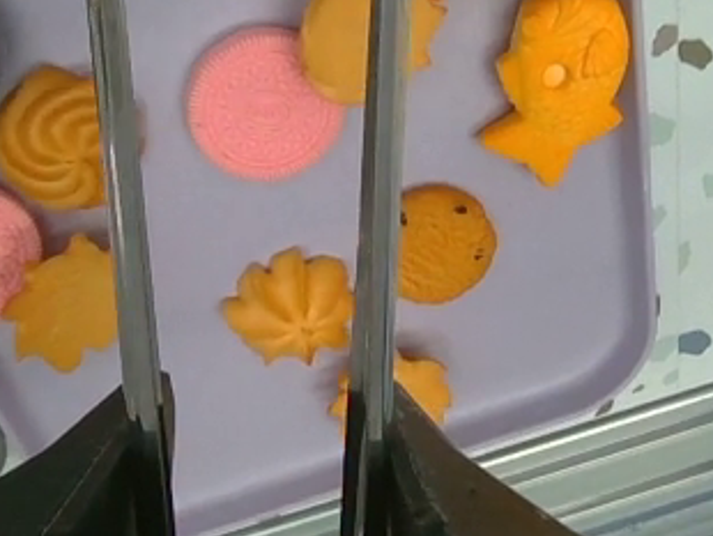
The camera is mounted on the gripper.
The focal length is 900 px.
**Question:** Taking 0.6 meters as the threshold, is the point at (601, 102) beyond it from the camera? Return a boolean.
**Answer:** False

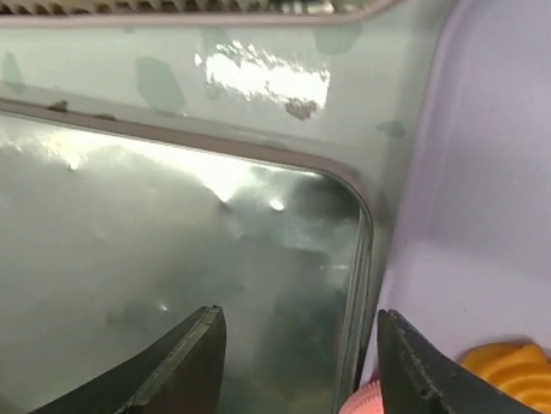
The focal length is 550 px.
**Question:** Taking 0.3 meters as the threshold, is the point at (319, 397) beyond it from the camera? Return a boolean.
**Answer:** False

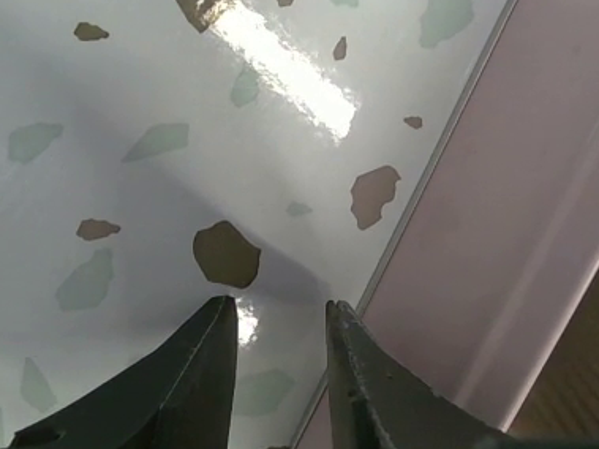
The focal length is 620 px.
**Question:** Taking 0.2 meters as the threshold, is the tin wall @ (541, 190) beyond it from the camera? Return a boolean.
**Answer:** False

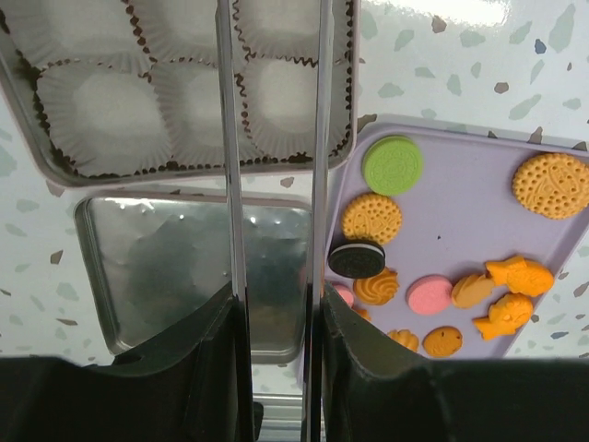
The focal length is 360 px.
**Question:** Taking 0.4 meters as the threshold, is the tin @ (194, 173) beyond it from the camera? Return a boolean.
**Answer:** False

